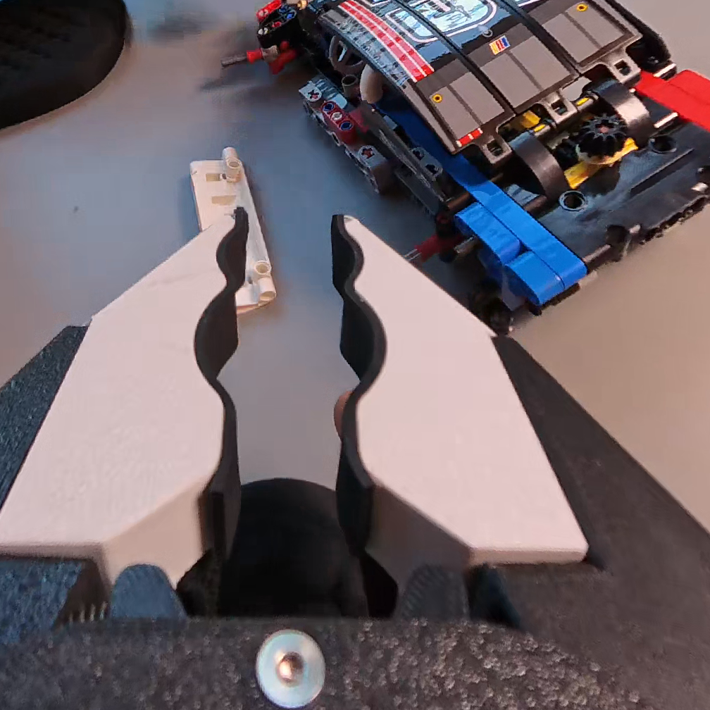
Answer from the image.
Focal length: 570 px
Please report the distance between the lens and the spot at (320, 279). I need it in centimetres. Roughly is fine. Just the number. Answer: 23
Please report the distance between the lens and the spot at (68, 421). I need it in centimetres. Roughly is fine. Just the number. Answer: 8
Please report the distance between the lens and the spot at (194, 165). I need it in centimetres. Roughly is fine. Just the number. Answer: 26
Please report the distance between the lens and the spot at (337, 132). I need it in centimetres. Roughly is fine. Just the number. Answer: 24
Please report the distance between the lens and the spot at (244, 122). I need it in centimetres. Roughly is fine. Just the number. Answer: 28
Please report the distance between the lens and the spot at (356, 592). I need it in centimetres. Roughly is fine. Just the number. Answer: 17
How far from the camera would you say the spot at (394, 416) is? I need it in centimetres. Roughly is fine. Just the number. Answer: 8
